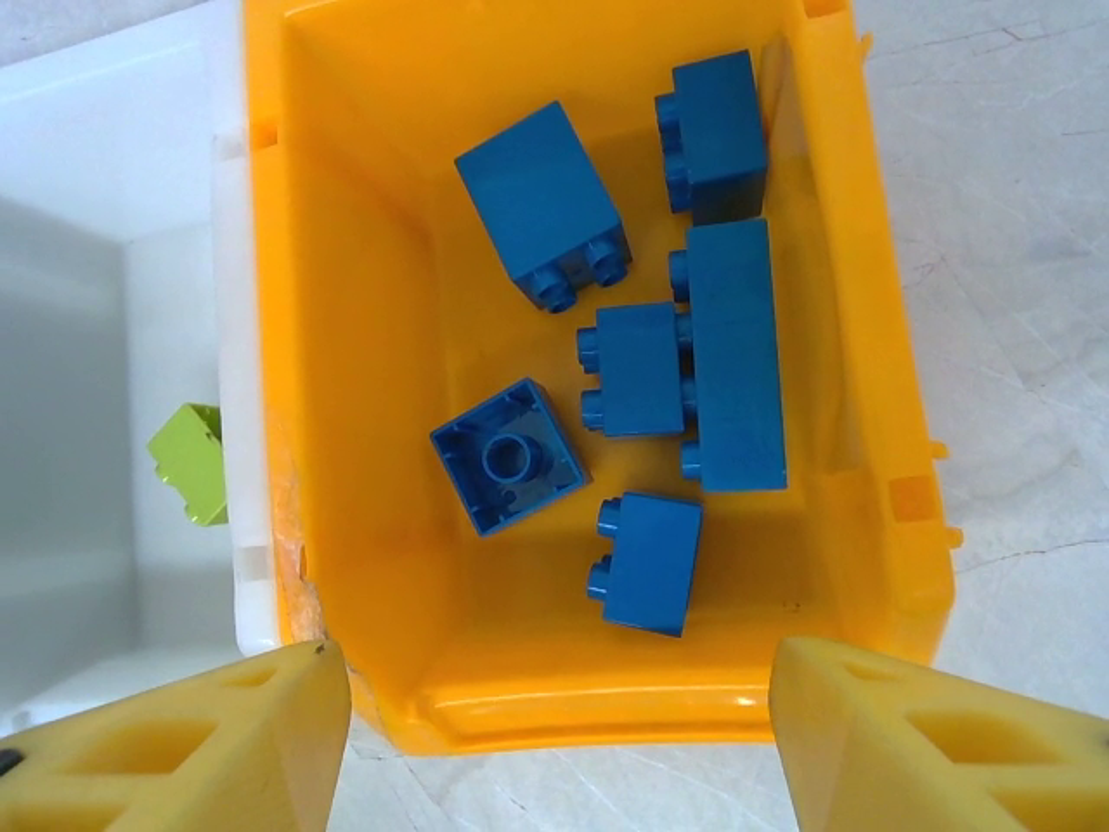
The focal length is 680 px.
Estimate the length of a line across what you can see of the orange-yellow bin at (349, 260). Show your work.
True size ≈ 11.9 cm
Opposite edges: (267, 379), (911, 358)
Size in the image = sqrt((911 - 267)^2 + (379 - 358)^2) = 644 px
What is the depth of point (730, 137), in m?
0.17
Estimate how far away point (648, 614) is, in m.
0.16
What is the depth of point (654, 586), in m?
0.16
